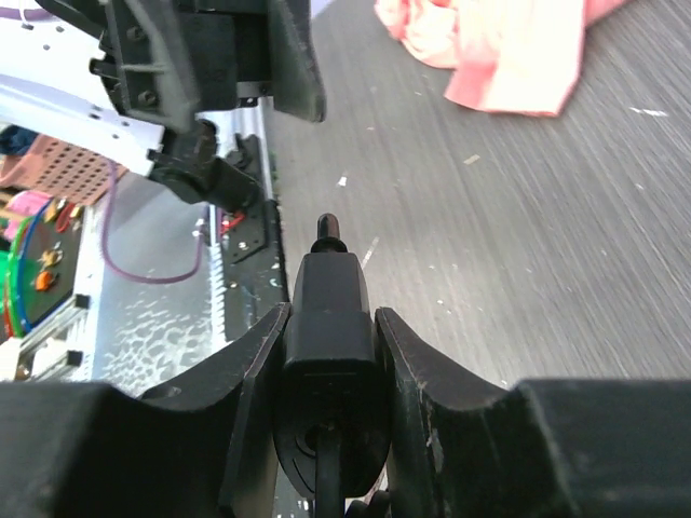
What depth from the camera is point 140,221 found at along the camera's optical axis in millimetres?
802

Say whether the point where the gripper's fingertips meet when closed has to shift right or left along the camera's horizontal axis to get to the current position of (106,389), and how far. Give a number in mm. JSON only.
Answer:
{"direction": "left", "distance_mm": 20}

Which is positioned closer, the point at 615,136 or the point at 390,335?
the point at 390,335

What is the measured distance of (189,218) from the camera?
27.21 inches

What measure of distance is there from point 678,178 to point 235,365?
0.34 metres

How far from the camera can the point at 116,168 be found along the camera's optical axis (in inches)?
35.32

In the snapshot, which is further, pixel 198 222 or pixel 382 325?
pixel 198 222

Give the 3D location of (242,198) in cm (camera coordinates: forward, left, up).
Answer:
(57.0, 13.1, 8.8)

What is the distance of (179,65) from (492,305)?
0.28 m

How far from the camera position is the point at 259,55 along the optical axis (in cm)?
24.6

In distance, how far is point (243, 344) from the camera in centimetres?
10.5

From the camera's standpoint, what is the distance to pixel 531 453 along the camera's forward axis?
3.8 centimetres

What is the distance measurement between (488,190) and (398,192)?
0.314 feet

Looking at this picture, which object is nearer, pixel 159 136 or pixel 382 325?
pixel 382 325

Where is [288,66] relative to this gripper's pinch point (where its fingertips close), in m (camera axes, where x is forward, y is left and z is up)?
(0.067, 0.024, 0.119)

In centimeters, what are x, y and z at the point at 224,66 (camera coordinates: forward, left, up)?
(23.6, 6.5, 11.1)

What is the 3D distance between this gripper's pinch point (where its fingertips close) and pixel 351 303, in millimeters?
37

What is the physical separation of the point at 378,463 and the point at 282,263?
43.2cm

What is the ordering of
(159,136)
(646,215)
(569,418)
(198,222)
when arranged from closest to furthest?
(569,418) < (646,215) < (159,136) < (198,222)

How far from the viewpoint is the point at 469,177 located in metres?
0.40

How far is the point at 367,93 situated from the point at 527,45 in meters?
0.20

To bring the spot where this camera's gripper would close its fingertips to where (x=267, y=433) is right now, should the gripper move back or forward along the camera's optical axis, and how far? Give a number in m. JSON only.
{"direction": "back", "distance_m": 0.047}

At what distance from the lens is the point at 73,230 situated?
1052 millimetres

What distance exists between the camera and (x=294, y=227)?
527 millimetres

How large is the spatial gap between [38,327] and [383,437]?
3.500 feet

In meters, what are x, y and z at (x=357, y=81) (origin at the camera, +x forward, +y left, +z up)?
(0.538, -0.023, 0.232)

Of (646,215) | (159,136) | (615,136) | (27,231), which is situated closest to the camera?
(646,215)
